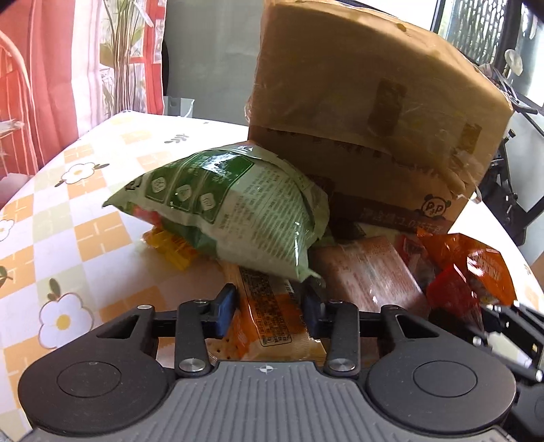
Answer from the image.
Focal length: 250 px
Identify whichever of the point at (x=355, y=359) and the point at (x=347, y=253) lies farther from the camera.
the point at (x=347, y=253)
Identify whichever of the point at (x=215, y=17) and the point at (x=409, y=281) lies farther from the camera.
the point at (x=215, y=17)
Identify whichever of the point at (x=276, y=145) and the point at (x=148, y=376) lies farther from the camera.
the point at (x=276, y=145)
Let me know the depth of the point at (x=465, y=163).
21.7 centimeters
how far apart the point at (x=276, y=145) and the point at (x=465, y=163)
21.8 centimeters
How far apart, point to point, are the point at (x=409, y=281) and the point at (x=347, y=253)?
5.9 centimeters
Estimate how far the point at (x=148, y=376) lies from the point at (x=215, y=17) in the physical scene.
148.6 centimeters
